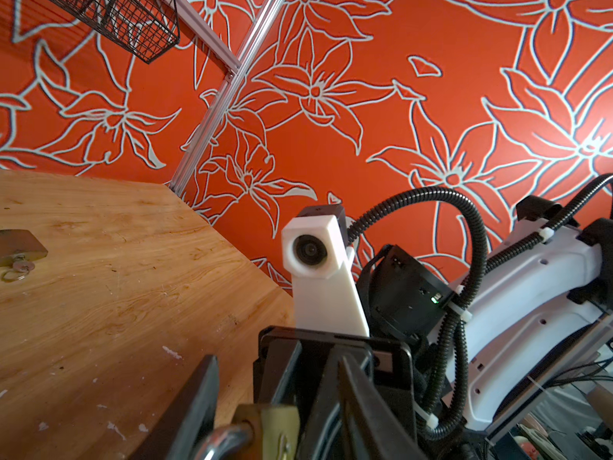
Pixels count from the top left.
Increasing the gripper's distance from the small key @ (18,268) requires a lateral move to the right.
Side of the shackle @ (224,438) the gripper is on (as seen in the image): right
Camera depth of the shackle @ (224,438) relative to the small key @ (18,268): closer.
